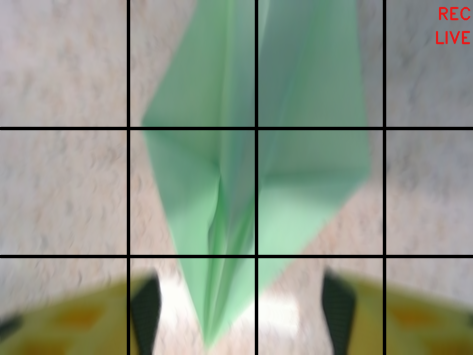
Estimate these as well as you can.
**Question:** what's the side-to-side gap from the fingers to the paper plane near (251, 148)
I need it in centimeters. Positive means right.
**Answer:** +0.5

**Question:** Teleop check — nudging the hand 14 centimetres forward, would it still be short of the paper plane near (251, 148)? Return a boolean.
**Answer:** False

